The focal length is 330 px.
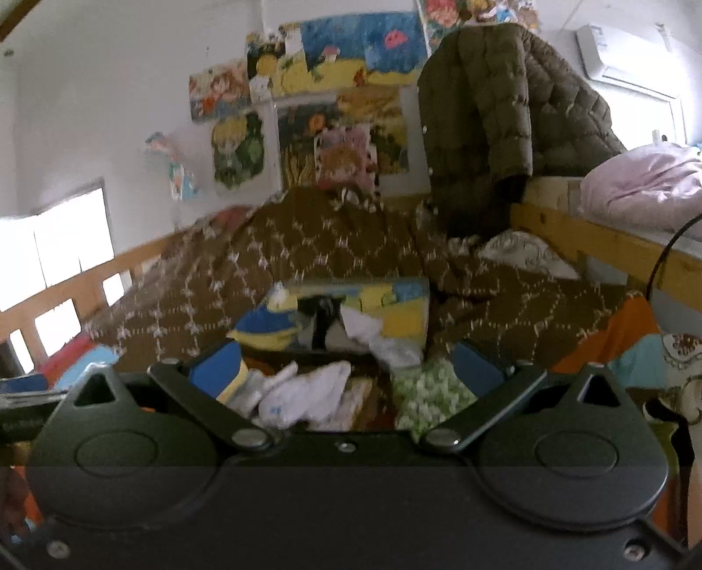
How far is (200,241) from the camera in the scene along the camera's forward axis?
1108 millimetres

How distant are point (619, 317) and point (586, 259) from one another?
18.2 centimetres

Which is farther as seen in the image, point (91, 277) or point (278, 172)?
point (278, 172)

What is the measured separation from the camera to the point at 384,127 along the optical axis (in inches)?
49.12

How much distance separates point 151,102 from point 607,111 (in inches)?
76.32

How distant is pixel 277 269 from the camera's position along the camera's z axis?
0.837 metres

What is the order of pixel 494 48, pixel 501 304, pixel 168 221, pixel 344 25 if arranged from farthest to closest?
pixel 168 221, pixel 344 25, pixel 494 48, pixel 501 304

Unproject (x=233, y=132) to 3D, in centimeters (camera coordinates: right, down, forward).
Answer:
(-52.4, -60.9, 129.8)

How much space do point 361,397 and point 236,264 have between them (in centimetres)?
57.0

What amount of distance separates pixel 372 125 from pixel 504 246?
2.688 ft

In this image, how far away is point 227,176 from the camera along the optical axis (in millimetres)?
1361

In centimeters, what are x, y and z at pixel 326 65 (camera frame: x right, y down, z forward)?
(-10.7, -85.4, 117.9)

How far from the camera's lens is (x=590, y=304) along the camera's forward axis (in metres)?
0.396

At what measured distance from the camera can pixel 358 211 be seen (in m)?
0.941

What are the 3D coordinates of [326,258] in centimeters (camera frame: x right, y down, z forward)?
(-6.6, -2.9, 83.9)

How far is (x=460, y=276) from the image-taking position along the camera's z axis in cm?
68.0

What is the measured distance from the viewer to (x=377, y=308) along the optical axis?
28.01 inches

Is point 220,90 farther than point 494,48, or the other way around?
point 220,90

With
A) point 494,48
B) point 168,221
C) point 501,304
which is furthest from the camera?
point 168,221

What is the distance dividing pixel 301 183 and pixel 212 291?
0.723 meters

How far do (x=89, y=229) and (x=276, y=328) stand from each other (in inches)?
65.99

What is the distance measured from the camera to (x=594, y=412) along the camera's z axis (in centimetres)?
5.0

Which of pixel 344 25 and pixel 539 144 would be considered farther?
pixel 344 25
